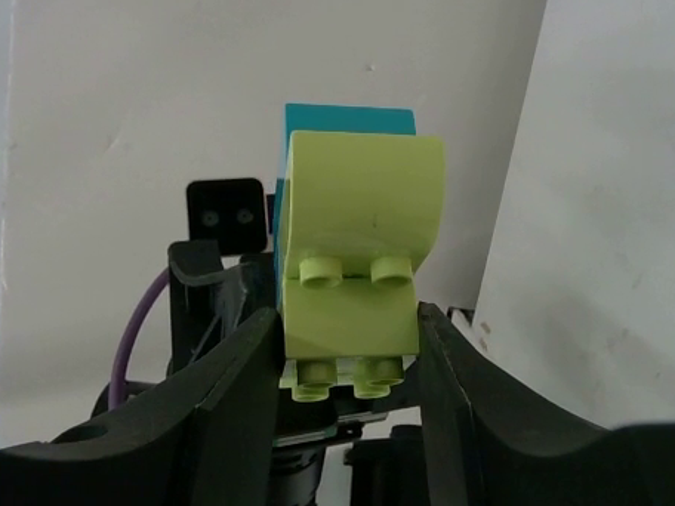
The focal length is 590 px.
i need the depth for the spot at pixel [520, 46]
Answer: Looks like 0.667 metres.
What depth does the camera see the spot at pixel [194, 204] at?
Answer: I'd estimate 0.316 metres.
From the camera's point of view, is the spot at pixel [430, 395] or the spot at pixel [58, 15] farther away?
Answer: Farther: the spot at pixel [58, 15]
Would you say the spot at pixel [210, 74] or the spot at pixel [209, 190] is farther from the camera?
Answer: The farther one is the spot at pixel [210, 74].
